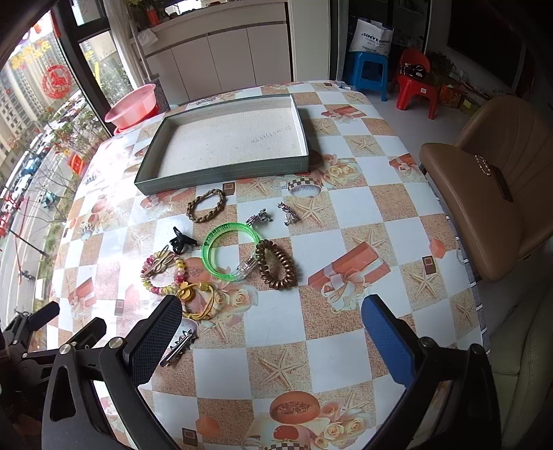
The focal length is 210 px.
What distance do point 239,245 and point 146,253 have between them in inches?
5.75

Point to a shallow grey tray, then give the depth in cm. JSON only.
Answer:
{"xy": [221, 174], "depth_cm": 30.5}

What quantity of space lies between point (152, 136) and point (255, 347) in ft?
1.640

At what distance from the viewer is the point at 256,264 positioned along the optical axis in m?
0.256

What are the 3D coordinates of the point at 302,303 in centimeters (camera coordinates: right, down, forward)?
(3.6, 7.5, 22.9)

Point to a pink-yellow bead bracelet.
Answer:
(162, 273)

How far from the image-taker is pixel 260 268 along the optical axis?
0.770ft

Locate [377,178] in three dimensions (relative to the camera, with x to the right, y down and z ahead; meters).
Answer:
(0.169, -0.092, 0.297)

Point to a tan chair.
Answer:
(484, 194)

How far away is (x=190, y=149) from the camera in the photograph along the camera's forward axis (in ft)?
1.193

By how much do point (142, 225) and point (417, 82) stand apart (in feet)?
6.410

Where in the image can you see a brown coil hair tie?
[275, 264]

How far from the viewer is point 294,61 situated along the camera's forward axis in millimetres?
1155

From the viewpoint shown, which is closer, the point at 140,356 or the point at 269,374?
the point at 140,356

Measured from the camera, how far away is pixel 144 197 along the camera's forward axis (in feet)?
1.079

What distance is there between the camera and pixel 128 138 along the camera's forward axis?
0.433 m

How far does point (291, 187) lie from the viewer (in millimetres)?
303

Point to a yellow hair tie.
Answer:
(199,299)

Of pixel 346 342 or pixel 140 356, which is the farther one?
pixel 346 342

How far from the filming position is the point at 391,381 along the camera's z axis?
168 millimetres

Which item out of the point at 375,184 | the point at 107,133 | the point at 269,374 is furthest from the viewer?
the point at 107,133

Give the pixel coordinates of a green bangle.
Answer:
(225, 251)

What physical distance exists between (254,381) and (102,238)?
1.144ft
